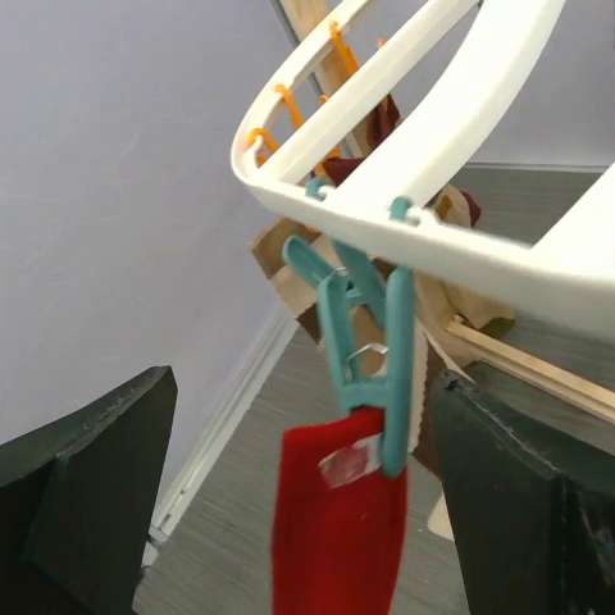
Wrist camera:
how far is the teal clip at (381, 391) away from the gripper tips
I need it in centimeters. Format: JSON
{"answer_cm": 2.3}
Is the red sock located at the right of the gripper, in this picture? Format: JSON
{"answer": true}
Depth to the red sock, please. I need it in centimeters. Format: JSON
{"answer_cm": 13.9}
